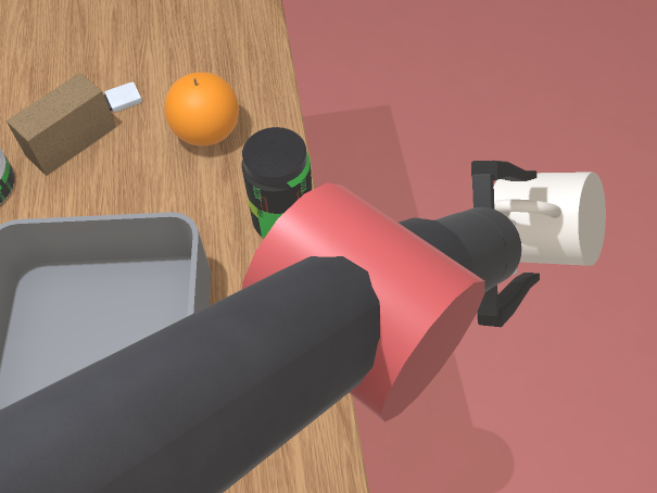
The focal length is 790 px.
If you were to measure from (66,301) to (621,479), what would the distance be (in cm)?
114.3

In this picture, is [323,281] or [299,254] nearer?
[323,281]

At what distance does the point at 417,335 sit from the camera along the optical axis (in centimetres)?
37.9

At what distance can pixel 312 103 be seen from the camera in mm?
2022

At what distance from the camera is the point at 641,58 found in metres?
2.072

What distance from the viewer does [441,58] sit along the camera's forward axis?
2.094 meters

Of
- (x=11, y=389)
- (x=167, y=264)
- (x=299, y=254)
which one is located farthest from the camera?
(x=167, y=264)

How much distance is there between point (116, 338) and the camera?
0.763m

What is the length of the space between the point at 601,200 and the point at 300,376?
43.0 cm

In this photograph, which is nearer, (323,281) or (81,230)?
(323,281)

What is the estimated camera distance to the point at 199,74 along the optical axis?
2.794 ft

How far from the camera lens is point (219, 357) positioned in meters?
0.306

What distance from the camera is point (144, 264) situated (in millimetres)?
806

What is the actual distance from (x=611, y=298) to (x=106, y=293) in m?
1.232

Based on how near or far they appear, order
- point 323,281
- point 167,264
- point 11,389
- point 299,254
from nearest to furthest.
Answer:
point 323,281, point 299,254, point 11,389, point 167,264

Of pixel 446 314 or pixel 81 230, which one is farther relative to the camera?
pixel 81 230

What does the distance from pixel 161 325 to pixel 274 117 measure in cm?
28.3

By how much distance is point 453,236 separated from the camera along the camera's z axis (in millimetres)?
472

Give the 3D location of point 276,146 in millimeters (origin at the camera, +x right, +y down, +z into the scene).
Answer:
(-49, -94, 740)

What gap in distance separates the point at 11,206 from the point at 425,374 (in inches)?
23.12

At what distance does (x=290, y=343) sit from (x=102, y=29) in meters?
0.780

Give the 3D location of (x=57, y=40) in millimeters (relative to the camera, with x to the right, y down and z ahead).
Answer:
(-339, -257, 988)

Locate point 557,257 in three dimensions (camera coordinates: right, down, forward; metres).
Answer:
(0.188, 0.009, 0.653)
